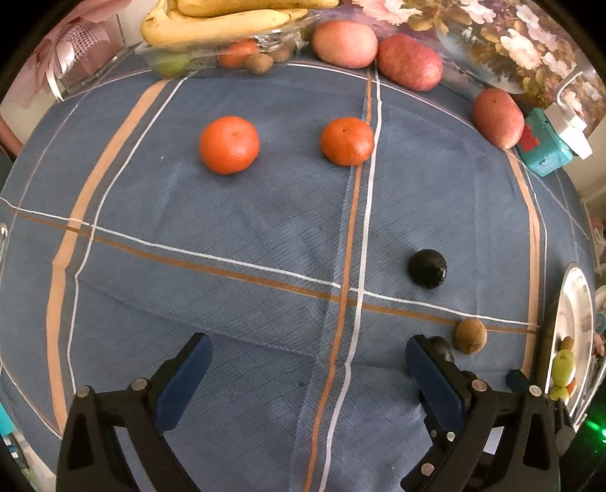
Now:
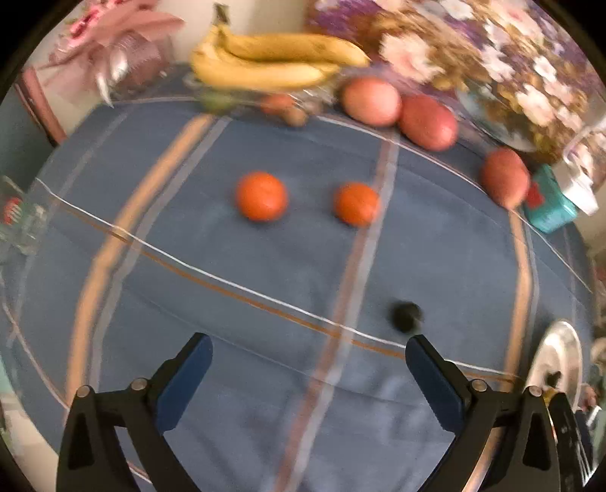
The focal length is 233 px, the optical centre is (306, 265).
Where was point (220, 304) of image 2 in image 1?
[194, 283]
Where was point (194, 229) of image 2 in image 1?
[154, 199]
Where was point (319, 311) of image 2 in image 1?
[319, 273]
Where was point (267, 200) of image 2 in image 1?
[237, 145]
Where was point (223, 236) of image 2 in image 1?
[188, 200]
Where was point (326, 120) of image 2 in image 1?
[296, 65]
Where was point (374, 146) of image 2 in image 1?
[354, 84]
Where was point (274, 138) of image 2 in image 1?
[239, 87]
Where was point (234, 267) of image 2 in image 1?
[205, 233]
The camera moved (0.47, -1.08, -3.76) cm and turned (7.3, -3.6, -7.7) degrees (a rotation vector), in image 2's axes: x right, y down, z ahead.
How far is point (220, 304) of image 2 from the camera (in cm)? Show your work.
Same point in image 1: (194, 283)
Lens distortion: too large to triangulate
Estimated depth ~ 16.4 cm
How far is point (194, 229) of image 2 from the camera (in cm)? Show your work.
Same point in image 1: (154, 199)
Lens distortion: too large to triangulate
Estimated depth ~ 18.2 cm
